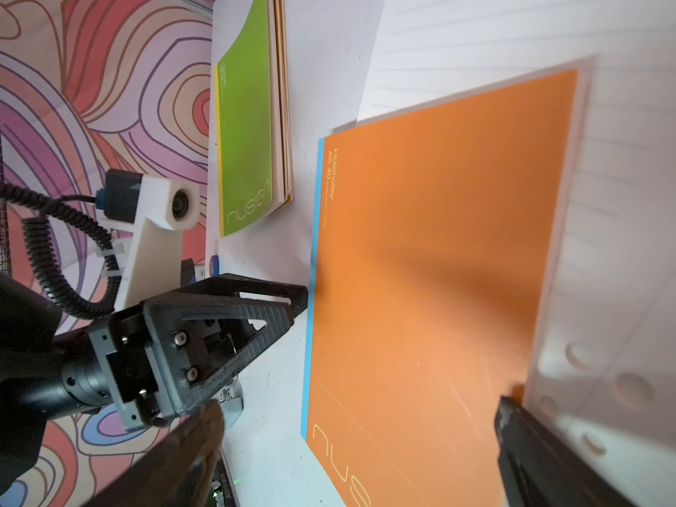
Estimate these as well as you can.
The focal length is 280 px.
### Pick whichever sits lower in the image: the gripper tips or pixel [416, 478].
pixel [416, 478]

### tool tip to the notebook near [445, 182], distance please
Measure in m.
0.090 meters

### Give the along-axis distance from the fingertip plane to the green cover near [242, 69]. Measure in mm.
302 millimeters

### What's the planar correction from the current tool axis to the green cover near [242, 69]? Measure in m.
0.139 meters left, 0.118 meters up

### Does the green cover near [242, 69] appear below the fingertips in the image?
no

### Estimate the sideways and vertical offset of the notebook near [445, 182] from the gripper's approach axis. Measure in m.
0.033 meters right, 0.059 meters up

